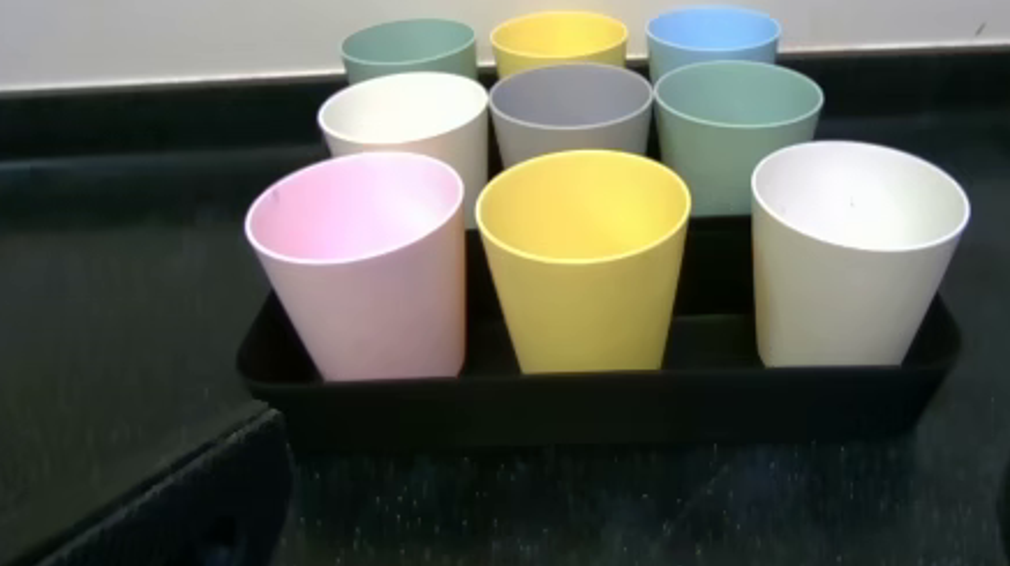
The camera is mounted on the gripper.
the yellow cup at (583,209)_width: 6 centimeters
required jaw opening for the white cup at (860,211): 6 centimeters
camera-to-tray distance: 27 centimeters
